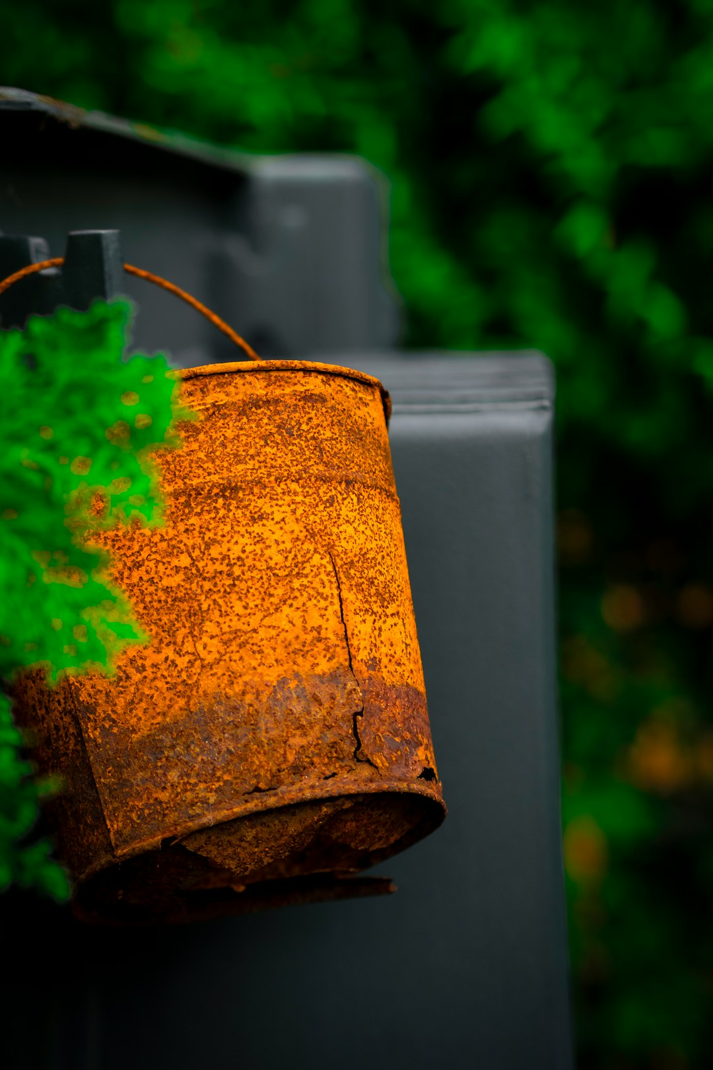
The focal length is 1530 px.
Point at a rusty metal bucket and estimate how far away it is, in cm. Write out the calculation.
Location: (252, 664)
Opposite edges: (193, 917), (321, 365)
Span in the image = √((321 − 193)² + (917 − 365)²) = 567 px
Real span ≈ 20.0 cm
Depth = focal length × real span ÷ span in the image = 1530 × 20.0 ÷ 567 = 54.0 cm
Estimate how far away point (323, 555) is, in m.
0.547
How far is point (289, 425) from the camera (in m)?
0.556
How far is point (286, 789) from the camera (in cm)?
52.3
